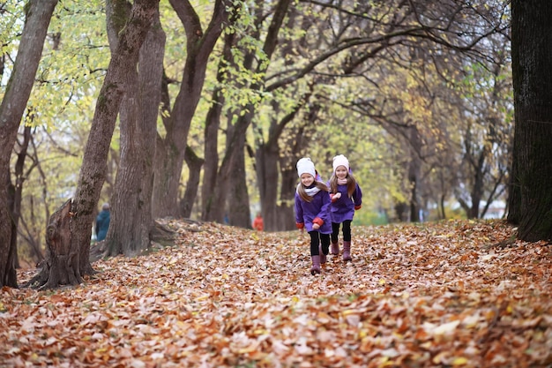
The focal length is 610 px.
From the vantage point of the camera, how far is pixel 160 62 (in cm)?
1384

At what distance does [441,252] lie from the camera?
1049 cm

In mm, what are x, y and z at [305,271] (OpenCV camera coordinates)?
(491, 1450, 10055)

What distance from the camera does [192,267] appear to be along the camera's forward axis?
1109cm

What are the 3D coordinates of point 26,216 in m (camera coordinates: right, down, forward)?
(-12.52, 1.63, 30.33)

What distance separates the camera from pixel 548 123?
9.73 m

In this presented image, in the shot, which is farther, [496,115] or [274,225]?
[274,225]

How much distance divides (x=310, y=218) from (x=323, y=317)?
435 cm

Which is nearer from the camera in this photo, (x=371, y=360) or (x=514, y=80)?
(x=371, y=360)

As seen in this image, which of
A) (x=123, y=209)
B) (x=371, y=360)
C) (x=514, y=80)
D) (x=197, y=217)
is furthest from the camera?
(x=197, y=217)

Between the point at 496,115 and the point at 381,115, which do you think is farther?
the point at 381,115

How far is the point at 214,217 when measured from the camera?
2095 cm

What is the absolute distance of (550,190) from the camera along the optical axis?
9508 millimetres

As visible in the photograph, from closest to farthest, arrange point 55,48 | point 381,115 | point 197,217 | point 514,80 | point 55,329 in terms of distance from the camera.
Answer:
1. point 55,329
2. point 514,80
3. point 55,48
4. point 381,115
5. point 197,217

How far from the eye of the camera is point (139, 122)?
42.4 feet

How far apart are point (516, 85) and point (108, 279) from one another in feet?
24.7

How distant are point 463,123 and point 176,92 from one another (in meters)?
10.8

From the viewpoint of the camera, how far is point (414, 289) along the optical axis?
7.18 m

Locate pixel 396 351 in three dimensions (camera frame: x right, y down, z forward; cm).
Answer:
(95, 133, 479)

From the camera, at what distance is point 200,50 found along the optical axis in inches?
588

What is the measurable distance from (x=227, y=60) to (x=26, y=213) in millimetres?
17185

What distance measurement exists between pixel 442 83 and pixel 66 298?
55.5 feet

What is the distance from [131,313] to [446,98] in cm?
1711
